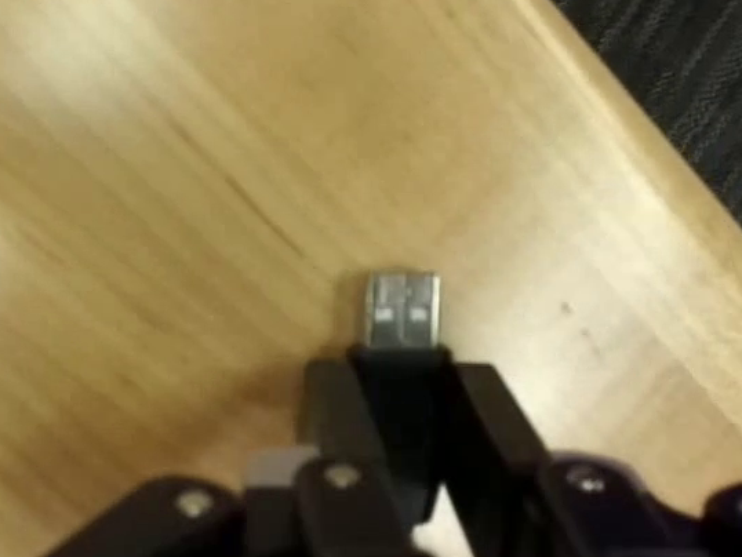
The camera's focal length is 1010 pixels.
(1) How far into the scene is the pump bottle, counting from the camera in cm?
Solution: Not in this picture.
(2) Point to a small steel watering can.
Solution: Not in the image.
(3) Locate a USB plug and estimate the distance from the camera (cm).
Solution: [403, 313], 16.9 centimetres
